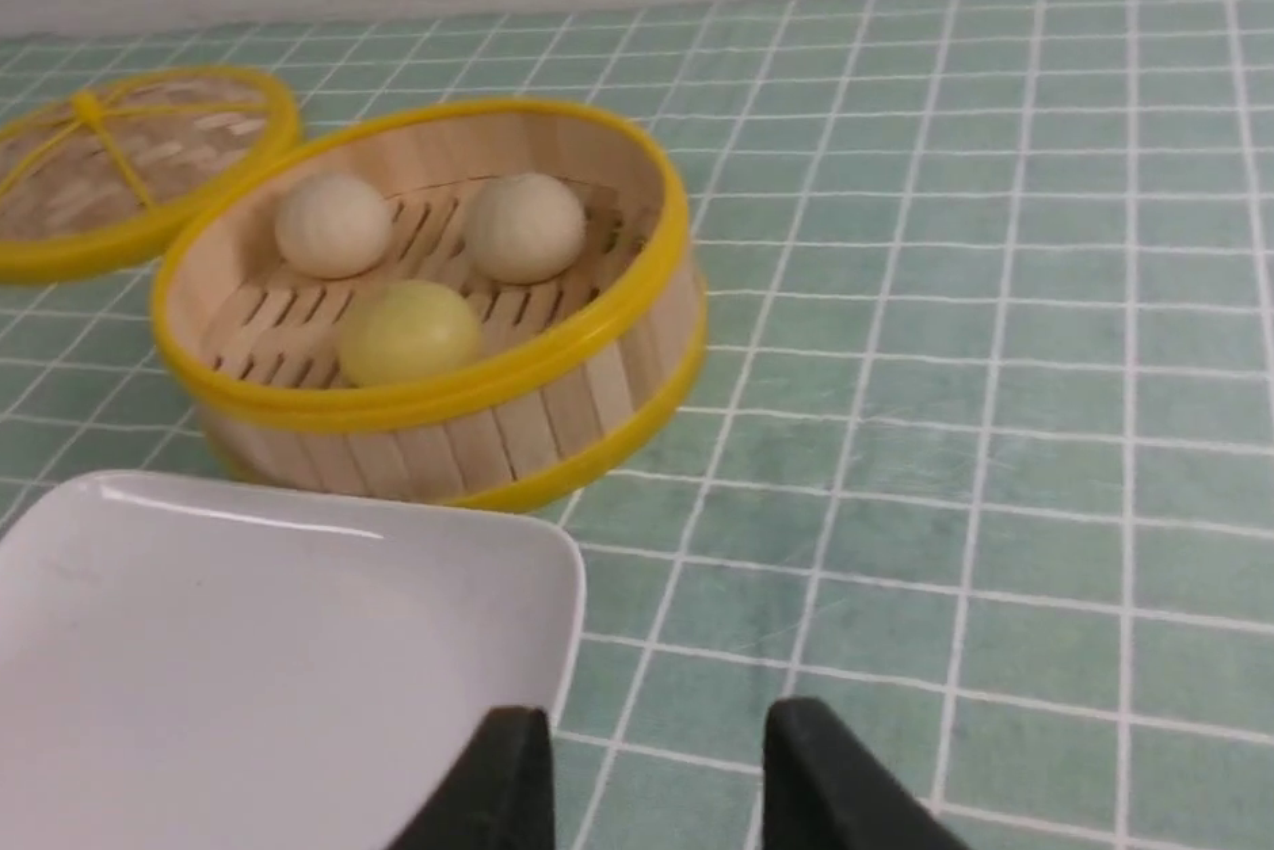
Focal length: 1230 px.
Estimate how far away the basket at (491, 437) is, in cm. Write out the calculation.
Actual size: about 20.7 cm
Opposite edges: (169, 370), (696, 264)
Size in pixels = sqrt((696 - 169)^2 + (370 - 264)^2) = 538 px
Depth = focal length * actual size / size in pixels = 1230 * 20.7 / 538 = 47.3 cm
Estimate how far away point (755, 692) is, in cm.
38.8
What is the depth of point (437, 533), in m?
0.437
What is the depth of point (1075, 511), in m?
0.420
